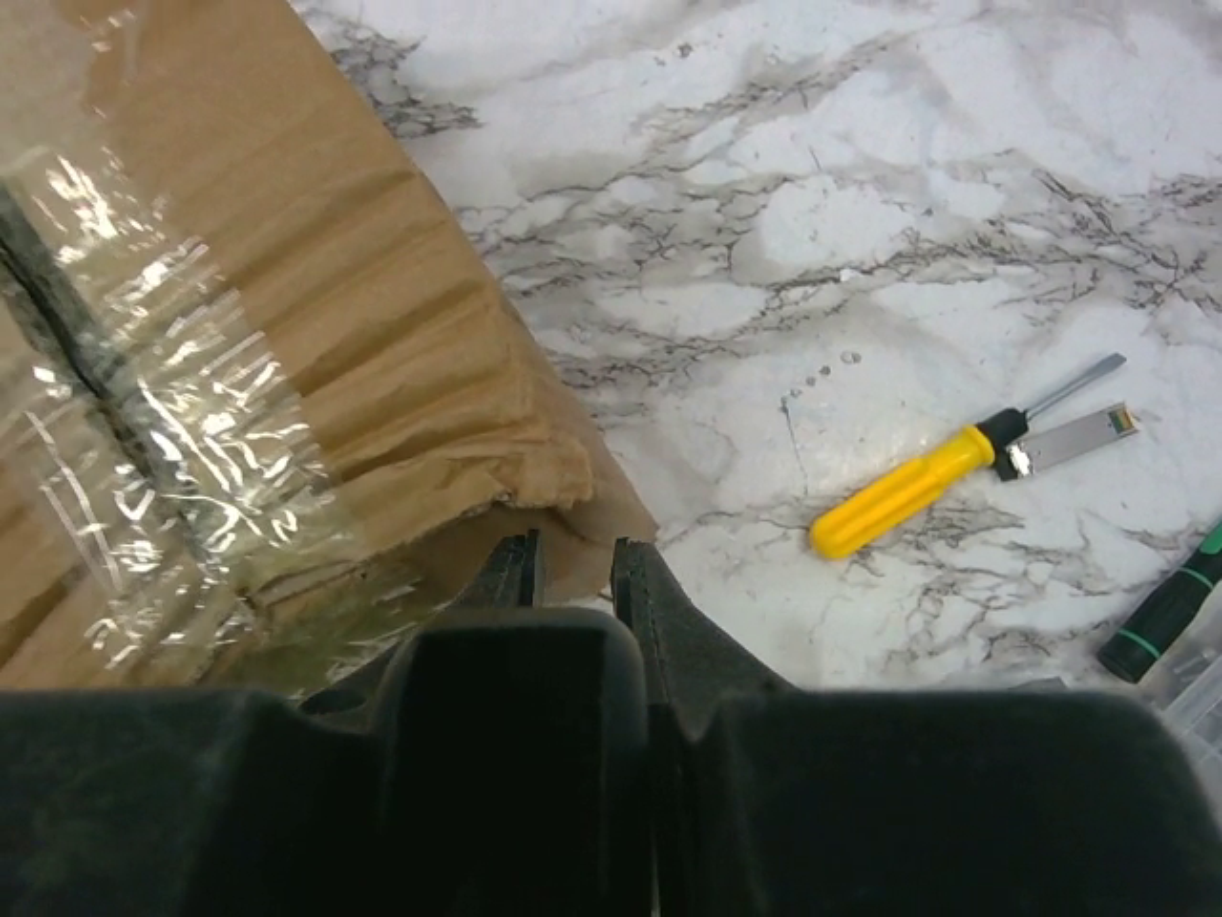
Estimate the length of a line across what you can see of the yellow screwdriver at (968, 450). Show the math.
Physical span ≈ 15.0 cm
Edge pixels: (815, 547), (1121, 355)
Span in the image = √((1121 − 815)² + (547 − 355)²) = 361 px
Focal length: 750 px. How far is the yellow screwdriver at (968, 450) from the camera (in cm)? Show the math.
Distance = focal length × physical span / span in the image = 750 × 15.0 / 361 = 31.2 cm
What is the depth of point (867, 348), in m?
0.33
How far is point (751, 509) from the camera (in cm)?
33.0
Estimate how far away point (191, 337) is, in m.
0.14
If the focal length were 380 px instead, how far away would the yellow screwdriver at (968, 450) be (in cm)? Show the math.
Distance = focal length × physical span / span in the image = 380 × 15.0 / 361 = 15.8 cm
